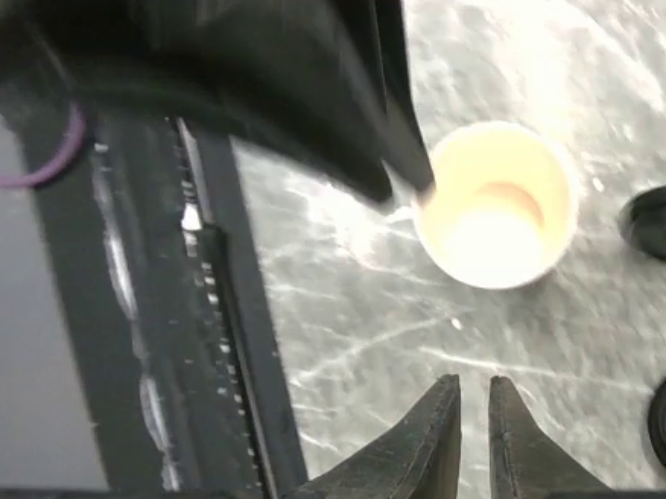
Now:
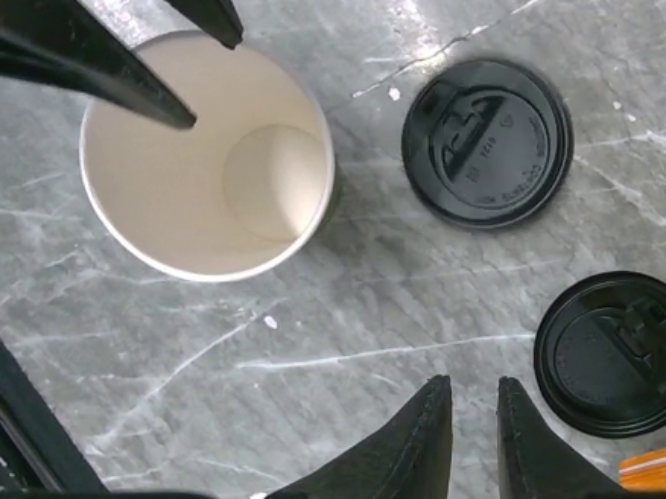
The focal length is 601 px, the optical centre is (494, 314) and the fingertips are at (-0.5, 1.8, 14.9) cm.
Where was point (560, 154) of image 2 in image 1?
out of view
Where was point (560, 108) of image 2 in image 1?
out of view
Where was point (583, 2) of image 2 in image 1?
out of view
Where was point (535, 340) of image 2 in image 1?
[653, 396]
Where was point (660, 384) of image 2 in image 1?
out of view
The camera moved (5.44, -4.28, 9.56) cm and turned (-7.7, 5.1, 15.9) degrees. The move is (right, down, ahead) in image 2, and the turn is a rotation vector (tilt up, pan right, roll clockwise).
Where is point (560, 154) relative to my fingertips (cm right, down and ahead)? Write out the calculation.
Match in image 1: out of view, so can't triangulate
Estimated depth ~ 31.0 cm
Right of the camera = (x - centre x) * depth / focal length = (560 - 494) * 31.0 / 601 = 3.4 cm
Down from the camera = (y - centre y) * depth / focal length = (154 - 314) * 31.0 / 601 = -8.3 cm
From the fingertips = (right, down, depth) - fingertips = (3.4, -8.3, 31.0) - (-0.5, 1.8, 14.9) = (3.9, -10.1, 16.1) cm
Between the fingers? no
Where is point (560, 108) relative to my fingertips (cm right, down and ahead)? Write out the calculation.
Match in image 1: out of view, so can't triangulate
Estimated depth ~ 30.7 cm
Right of the camera = (x - centre x) * depth / focal length = (560 - 494) * 30.7 / 601 = 3.4 cm
Down from the camera = (y - centre y) * depth / focal length = (108 - 314) * 30.7 / 601 = -10.5 cm
From the fingertips = (right, down, depth) - fingertips = (3.4, -10.5, 30.7) - (-0.5, 1.8, 14.9) = (3.9, -12.3, 15.8) cm
Between the fingers? no
